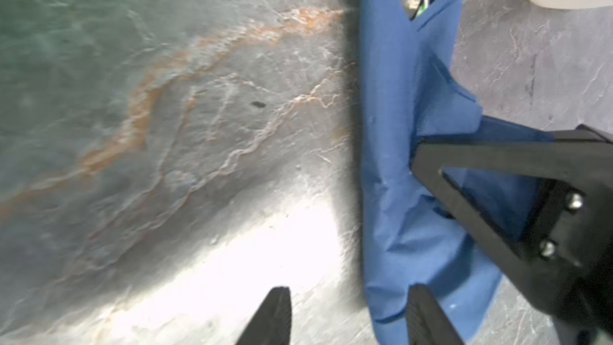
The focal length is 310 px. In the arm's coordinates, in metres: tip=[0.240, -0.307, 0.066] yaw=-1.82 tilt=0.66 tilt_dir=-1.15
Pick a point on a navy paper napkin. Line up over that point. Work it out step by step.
Navy paper napkin: at (417, 247)
Spot straight below the gripper: (279, 243)
Gap right in the picture: about 0.056 m
Gap up in the picture: about -0.003 m
Picture right, in the arm's axes = (cos(yaw), sin(yaw)) = (cos(-1.82), sin(-1.82)) = (-0.247, -0.969)
Picture up, in the arm's axes = (-sin(yaw), cos(yaw)) = (0.969, -0.247)
Move = gap right * picture right + gap up * picture up = 0.056 * (-0.247, -0.969) + (-0.003) * (0.969, -0.247) = (-0.017, -0.054) m
Goal = tip + move = (0.240, -0.307) + (-0.017, -0.054) = (0.223, -0.361) m
Length of the move = sqrt((-0.017)^2 + (-0.054)^2) = 0.057 m
Lined up already (within 0.02 m)? 0.057 >= 0.02, so no
